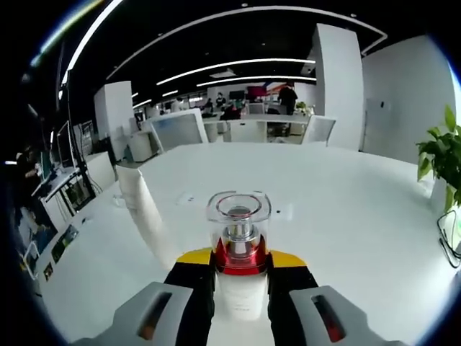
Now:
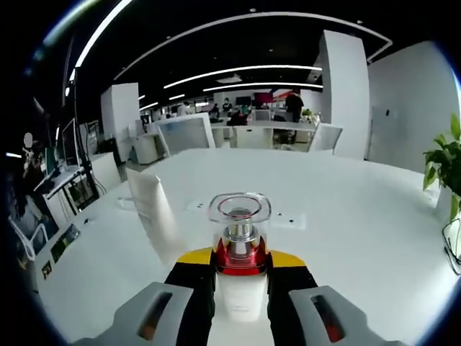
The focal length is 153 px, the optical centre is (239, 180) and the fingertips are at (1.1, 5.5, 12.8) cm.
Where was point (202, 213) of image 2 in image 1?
[193, 207]
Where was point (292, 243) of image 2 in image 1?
[283, 236]
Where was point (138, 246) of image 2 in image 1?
[133, 243]
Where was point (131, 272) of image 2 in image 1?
[128, 269]
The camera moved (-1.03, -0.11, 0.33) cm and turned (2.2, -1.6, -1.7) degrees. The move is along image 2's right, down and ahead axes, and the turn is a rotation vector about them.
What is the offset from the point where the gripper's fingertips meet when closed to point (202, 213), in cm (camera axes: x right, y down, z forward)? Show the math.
Match in image 1: (193, 207)
Lens distortion: small
Corrected for the turn = (193, 207) rotated by (-2.2, 1.6, 1.7) degrees = (196, 212)
Shift in x = 196 - 202 = -6 px, too small to triangulate
Depth by eye ≈ 35.2 cm
Right of the camera ≈ -9.1 cm
Down from the camera ≈ 7.9 cm
From the fingertips = (right, down, depth) - fingertips = (-9.1, 7.9, 35.2) - (1.1, 5.5, 12.8) = (-10.2, 2.4, 22.4) cm
If I closed now, would that point be between the fingertips? no
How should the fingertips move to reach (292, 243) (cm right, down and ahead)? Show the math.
Match in image 1: (283, 236)
Lens distortion: small
Corrected for the turn = (283, 236) rotated by (-2.2, 1.6, 1.7) degrees = (287, 245)
Shift in x = 287 - 292 = -5 px, too small to triangulate
Depth by eye ≈ 25.5 cm
Right of the camera ≈ 9.7 cm
Down from the camera ≈ 11.6 cm
From the fingertips = (right, down, depth) - fingertips = (9.7, 11.6, 25.5) - (1.1, 5.5, 12.8) = (8.6, 6.1, 12.7) cm
If I closed now, would that point be between the fingertips? no
